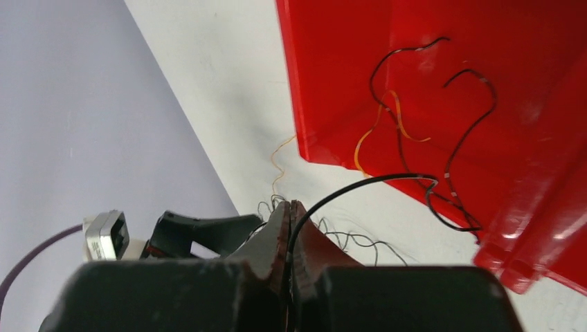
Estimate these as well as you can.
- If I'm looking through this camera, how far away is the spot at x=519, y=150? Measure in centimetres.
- Somewhere near 16.6 centimetres.
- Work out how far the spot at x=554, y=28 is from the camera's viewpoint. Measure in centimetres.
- Looks like 12.8 centimetres.
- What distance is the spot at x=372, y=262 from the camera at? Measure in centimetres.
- Somewhere near 38.8 centimetres.
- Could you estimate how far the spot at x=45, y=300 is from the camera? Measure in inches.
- Looks like 24.9 inches.
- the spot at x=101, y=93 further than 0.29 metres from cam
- yes
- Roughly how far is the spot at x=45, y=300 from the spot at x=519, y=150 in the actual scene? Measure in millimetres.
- approx 859 millimetres
